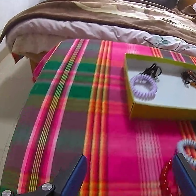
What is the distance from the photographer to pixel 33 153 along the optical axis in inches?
6.79

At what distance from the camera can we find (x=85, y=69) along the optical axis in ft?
1.010

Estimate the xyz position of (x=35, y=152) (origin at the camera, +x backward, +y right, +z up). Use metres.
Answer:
(-0.174, -0.083, -0.065)

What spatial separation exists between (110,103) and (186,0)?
106.82 inches

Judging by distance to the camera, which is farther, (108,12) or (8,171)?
(108,12)

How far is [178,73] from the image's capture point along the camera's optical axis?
0.321 m

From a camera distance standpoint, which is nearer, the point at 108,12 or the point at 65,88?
the point at 65,88

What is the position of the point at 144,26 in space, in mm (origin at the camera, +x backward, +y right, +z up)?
(-762, 243, 415)

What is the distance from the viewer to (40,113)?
8.65 inches

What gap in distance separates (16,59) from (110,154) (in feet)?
2.807

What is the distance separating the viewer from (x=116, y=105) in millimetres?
240

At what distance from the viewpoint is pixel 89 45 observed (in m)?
0.396

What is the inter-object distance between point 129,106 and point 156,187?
0.129m

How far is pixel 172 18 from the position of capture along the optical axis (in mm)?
1150

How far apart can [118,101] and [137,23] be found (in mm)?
709

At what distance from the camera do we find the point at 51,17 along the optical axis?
0.645 metres
